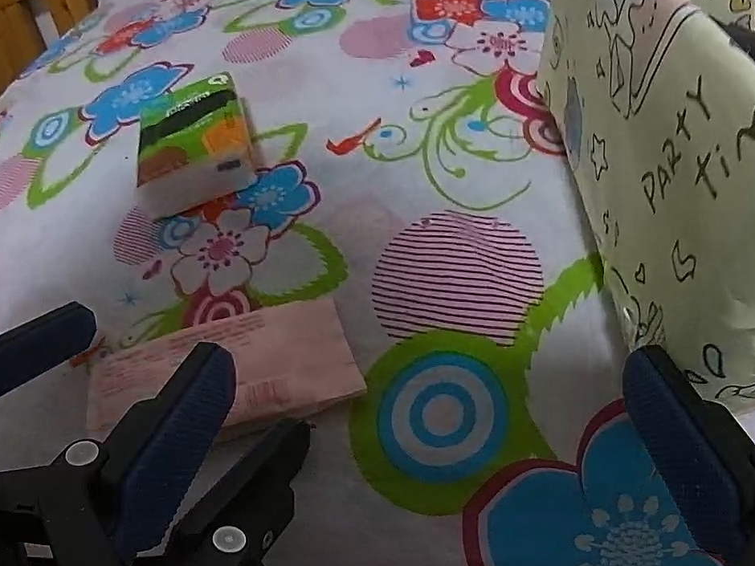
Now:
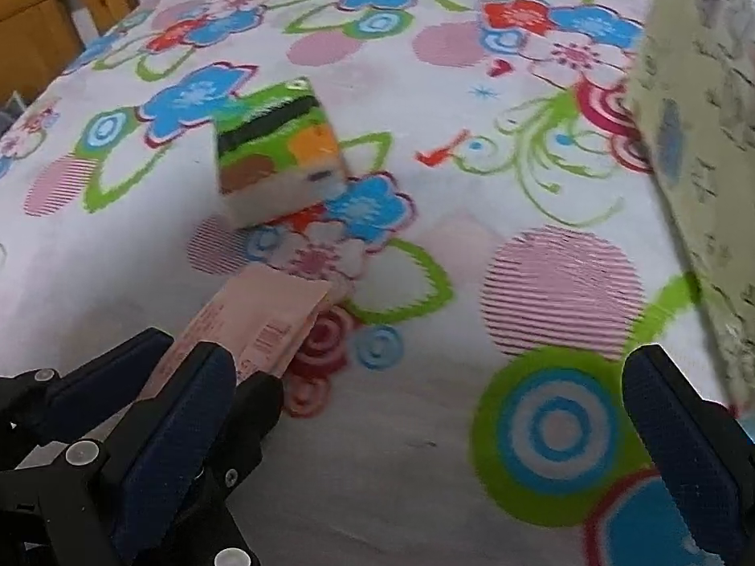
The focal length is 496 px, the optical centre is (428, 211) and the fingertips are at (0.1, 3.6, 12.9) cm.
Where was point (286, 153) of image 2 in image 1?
[199, 145]
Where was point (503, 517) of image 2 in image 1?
[378, 501]
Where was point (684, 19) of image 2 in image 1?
out of view
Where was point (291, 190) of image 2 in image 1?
[203, 180]
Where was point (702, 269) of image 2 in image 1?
[602, 250]
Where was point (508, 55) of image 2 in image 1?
[433, 46]
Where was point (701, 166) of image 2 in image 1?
[595, 141]
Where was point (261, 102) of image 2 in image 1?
[184, 97]
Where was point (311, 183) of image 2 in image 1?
[221, 173]
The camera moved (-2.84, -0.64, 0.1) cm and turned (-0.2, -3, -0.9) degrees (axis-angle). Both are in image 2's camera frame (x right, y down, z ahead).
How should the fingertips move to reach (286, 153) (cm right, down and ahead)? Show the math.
In image 1: (199, 145)
Lens distortion: too large to triangulate
Depth by eye ≈ 19.4 cm
Right of the camera ≈ -5.7 cm
Down from the camera ≈ -2.4 cm
From the fingertips = (right, down, depth) − fingertips = (-5.7, -2.4, 19.4) − (0.1, 3.6, 12.9) = (-5.8, -6.0, 6.5) cm
Between the fingers? no
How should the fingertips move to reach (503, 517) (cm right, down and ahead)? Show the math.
In image 1: (378, 501)
Lens distortion: too large to triangulate
Depth by eye ≈ 11.4 cm
Right of the camera ≈ 2.0 cm
Down from the camera ≈ 8.2 cm
From the fingertips = (right, down, depth) − fingertips = (2.0, 8.2, 11.4) − (0.1, 3.6, 12.9) = (1.9, 4.6, -1.5) cm
Between the fingers? no
